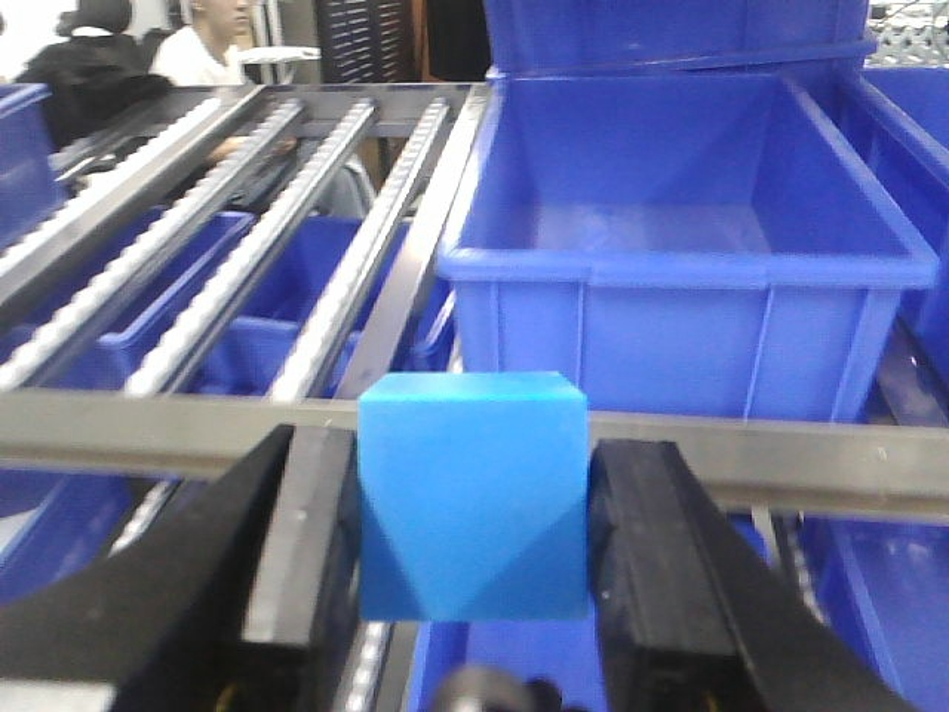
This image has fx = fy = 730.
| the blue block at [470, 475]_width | 33 millimeters |
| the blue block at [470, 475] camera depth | 109 millimeters |
